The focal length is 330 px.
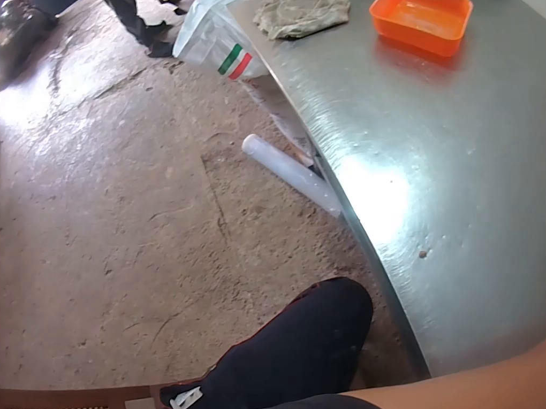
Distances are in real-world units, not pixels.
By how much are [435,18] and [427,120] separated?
0.224m

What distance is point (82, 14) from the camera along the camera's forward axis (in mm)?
2860

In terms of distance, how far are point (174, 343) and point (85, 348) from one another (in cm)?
45.4

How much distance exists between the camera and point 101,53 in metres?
2.247

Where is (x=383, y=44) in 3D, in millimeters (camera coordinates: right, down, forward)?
(185, -256, 467)

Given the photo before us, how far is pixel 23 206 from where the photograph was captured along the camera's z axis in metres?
1.638

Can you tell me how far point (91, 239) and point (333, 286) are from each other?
1.263 metres

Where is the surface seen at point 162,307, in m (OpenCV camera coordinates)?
(-0.420, 0.402, 1.178)

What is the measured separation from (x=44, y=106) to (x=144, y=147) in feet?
4.705

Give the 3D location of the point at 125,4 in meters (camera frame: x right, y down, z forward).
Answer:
(-0.875, -1.246, 1.603)

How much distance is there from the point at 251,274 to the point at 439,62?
95.3cm

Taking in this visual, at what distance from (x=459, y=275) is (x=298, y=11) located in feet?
1.668

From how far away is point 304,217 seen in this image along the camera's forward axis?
123.6 cm

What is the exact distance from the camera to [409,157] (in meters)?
0.383

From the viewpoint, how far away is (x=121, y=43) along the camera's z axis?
2.220m

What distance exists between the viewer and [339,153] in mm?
413

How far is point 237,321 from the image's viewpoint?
1.109 m

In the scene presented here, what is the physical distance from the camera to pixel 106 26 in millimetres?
2475
